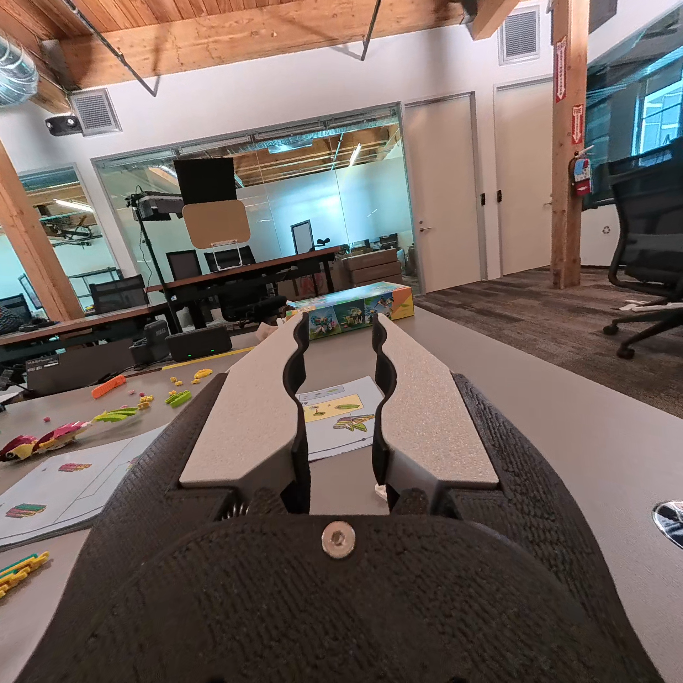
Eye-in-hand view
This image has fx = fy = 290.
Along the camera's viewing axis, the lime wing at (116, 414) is 0.37 m out.
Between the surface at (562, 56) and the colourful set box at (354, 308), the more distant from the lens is the surface at (562, 56).
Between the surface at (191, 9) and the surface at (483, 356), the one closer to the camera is the surface at (483, 356).
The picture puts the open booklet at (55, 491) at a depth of 0.26 m.
